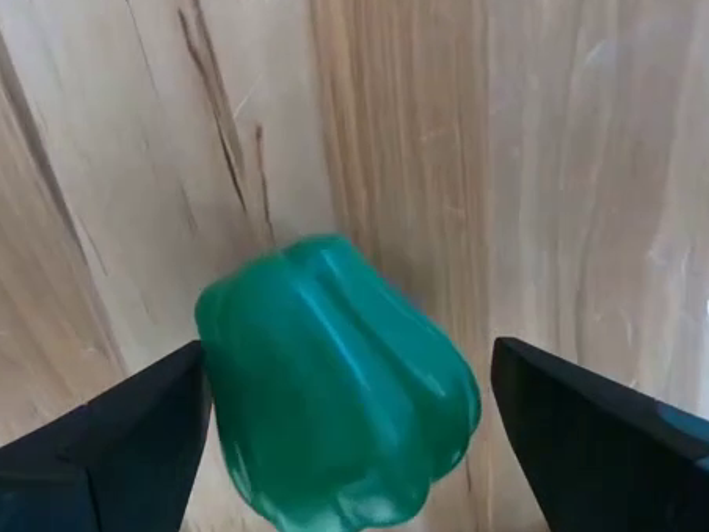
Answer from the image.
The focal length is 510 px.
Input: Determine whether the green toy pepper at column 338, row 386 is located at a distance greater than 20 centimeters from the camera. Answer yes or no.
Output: No.
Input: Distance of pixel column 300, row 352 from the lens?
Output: 8.8 centimeters.
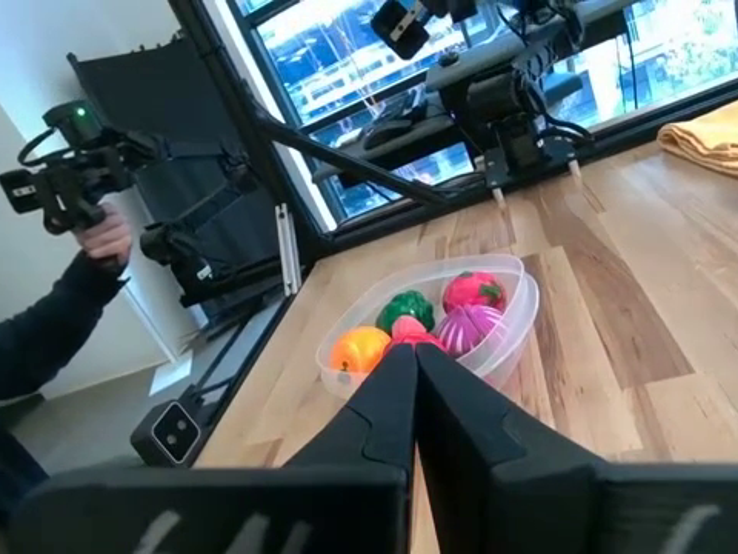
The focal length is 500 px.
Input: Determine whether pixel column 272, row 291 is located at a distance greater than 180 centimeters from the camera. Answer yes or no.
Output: No.
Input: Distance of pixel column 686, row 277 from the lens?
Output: 37.5 centimeters.
